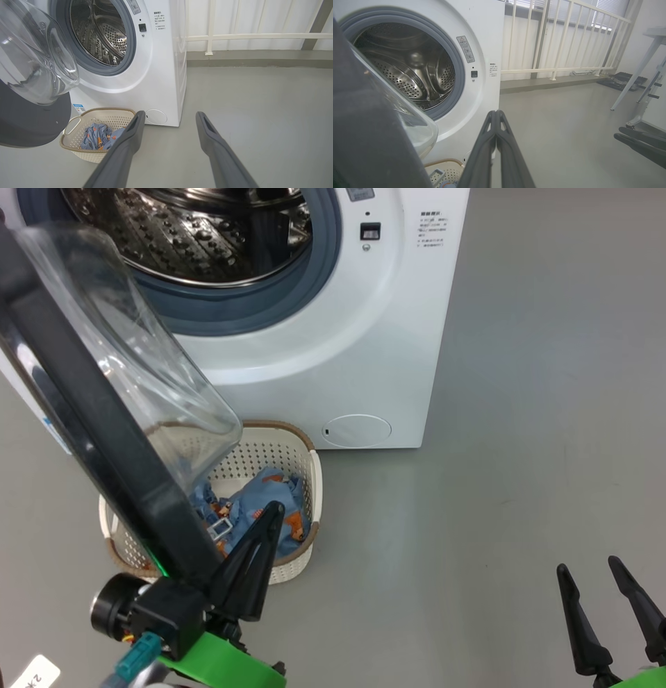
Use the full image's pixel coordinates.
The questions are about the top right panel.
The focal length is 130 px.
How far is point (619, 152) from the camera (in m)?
0.734
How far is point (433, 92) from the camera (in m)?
0.667
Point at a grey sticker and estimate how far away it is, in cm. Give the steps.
Position in the image: (466, 49)
Edge pixels: (460, 36), (472, 62)
Size in pixels = √((472 − 460)² + (62 − 36)²) = 29 px
True size ≈ 8.2 cm
Distance = focal length × true size ÷ size in pixels = 130 × 8.2 ÷ 29 = 36.8 cm
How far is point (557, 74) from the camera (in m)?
1.768
